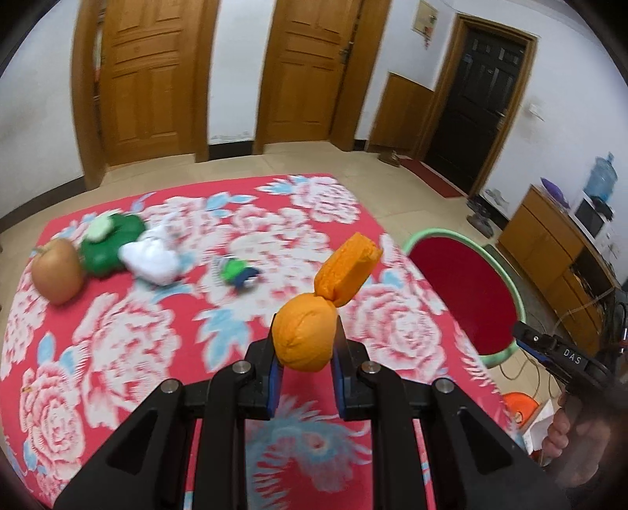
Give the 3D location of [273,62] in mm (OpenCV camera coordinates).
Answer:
(-263, -1365, 1244)

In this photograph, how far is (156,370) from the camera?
148 millimetres

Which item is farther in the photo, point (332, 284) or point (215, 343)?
point (215, 343)

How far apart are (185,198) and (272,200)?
12.9cm

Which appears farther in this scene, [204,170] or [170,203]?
[204,170]

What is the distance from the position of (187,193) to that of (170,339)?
0.232 m

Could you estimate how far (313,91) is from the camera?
5.840 ft

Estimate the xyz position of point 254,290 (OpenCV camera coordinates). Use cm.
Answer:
(-5.4, 3.0, 22.4)

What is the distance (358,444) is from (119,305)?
0.244 metres

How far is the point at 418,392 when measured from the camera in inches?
2.67

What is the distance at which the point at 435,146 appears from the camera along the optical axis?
7.642ft

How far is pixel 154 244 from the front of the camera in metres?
0.189

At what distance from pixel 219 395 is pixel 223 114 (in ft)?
5.850

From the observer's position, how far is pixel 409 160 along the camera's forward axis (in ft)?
8.010

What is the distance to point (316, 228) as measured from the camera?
1.008 feet

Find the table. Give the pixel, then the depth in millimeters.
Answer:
(118, 352), 146 millimeters

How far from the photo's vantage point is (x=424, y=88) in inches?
72.61

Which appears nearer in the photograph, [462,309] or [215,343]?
[215,343]

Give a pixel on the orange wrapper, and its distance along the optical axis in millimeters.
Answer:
(303,339), 74 millimeters
